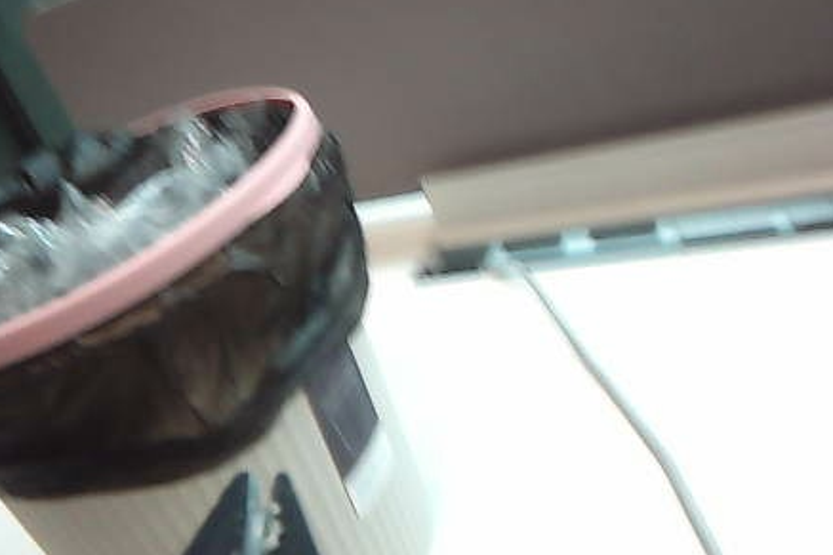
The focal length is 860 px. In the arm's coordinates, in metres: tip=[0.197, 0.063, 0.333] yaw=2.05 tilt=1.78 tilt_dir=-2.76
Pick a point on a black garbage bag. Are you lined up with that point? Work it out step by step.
Black garbage bag: at (180, 380)
Spot straight below the gripper: below the image
Gap right in the image: about -0.108 m
Gap up in the image: about 0.224 m
Image right, in the arm's axes = (cos(yaw), sin(yaw)) = (cos(2.05), sin(2.05)) = (-0.461, 0.887)
Image up, in the arm's axes = (-sin(yaw), cos(yaw)) = (-0.887, -0.461)
Move = gap right * image right + gap up * image up = -0.108 * (-0.461, 0.887) + 0.224 * (-0.887, -0.461) = (-0.149, -0.199) m
Target = tip + move = (0.197, 0.063) + (-0.149, -0.199) = (0.048, -0.136) m
Length of the move = sqrt((-0.149)^2 + (-0.199)^2) = 0.249 m
Lined up (within 0.02 m)? 0.249 >= 0.02, so no
